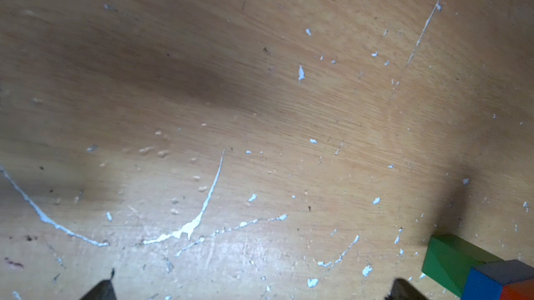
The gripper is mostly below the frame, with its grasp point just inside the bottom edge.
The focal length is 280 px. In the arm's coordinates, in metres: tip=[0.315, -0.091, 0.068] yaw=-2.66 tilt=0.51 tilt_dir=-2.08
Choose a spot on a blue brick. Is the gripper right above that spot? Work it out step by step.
Blue brick: pixel (489, 276)
Spot straight below the gripper: (198, 216)
Error right in the image ≈ 0.184 m
Error up in the image ≈ -0.054 m
Image right, in the arm's axes = (cos(yaw), sin(yaw)) = (cos(-2.66), sin(-2.66)) = (-0.886, -0.463)
Image up, in the arm's axes = (-sin(yaw), cos(yaw)) = (0.463, -0.886)
Move = error right · image right + error up · image up = 0.184 · (-0.886, -0.463) + (-0.054) · (0.463, -0.886) = (-0.188, -0.037) m
Target = tip + move = (0.315, -0.091) + (-0.188, -0.037) = (0.127, -0.128) m
Distance to move = √((-0.188)² + (-0.037)²) = 0.192 m
Lined up (within 0.02 m)? 0.192 ≥ 0.02, so no
